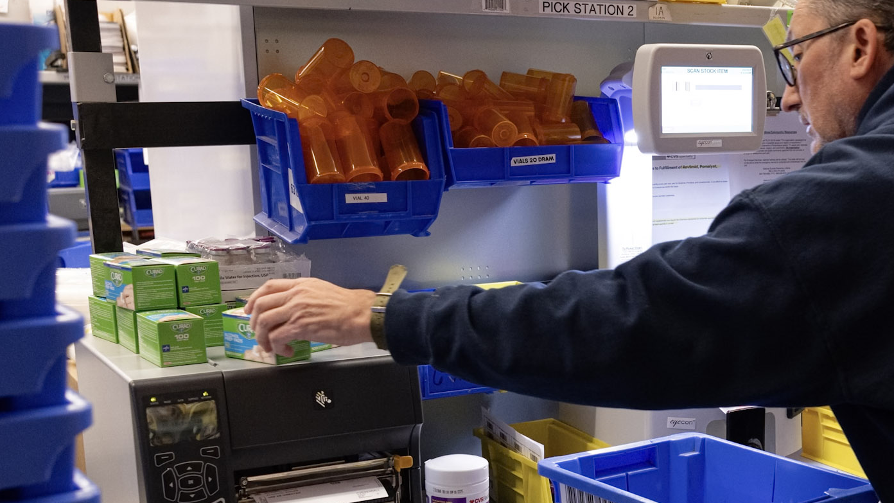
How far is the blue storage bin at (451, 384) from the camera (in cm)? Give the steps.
Opposite edges: (421, 396), (494, 388)
Physical size: about 15.0 cm
Size in pixels = sqrt((494 - 421)^2 + (396 - 388)^2) = 73 px
Focal length: about 1040 px
Depth = focal length * physical size / size in pixels = 1040 * 15.0 / 73 = 213.7 cm
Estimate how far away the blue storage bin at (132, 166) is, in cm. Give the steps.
Opposite edges: (132, 148), (132, 189)
Physical size: about 19.6 cm
Size in pixels = 189 - 148 = 41 px
Depth = focal length * physical size / size in pixels = 1040 * 19.6 / 41 = 497.2 cm
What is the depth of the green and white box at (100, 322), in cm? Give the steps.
Opposite edges: (102, 297), (106, 340)
Physical size: about 7.8 cm
Size in pixels = sqrt((106 - 102)^2 + (340 - 297)^2) = 43 px
Depth = focal length * physical size / size in pixels = 1040 * 7.8 / 43 = 188.7 cm
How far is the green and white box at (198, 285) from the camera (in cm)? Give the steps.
Opposite edges: (198, 257), (198, 305)
Physical size: about 8.3 cm
Size in pixels = 305 - 257 = 48 px
Depth = focal length * physical size / size in pixels = 1040 * 8.3 / 48 = 179.8 cm
